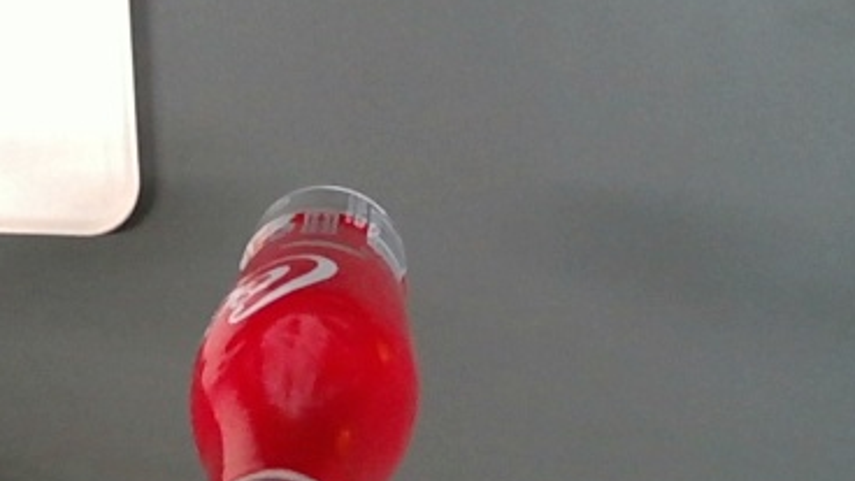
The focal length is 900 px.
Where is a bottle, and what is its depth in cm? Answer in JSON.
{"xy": [303, 372], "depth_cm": 17.2}
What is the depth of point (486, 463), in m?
0.58
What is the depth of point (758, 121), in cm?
50.0
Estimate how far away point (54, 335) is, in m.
0.56
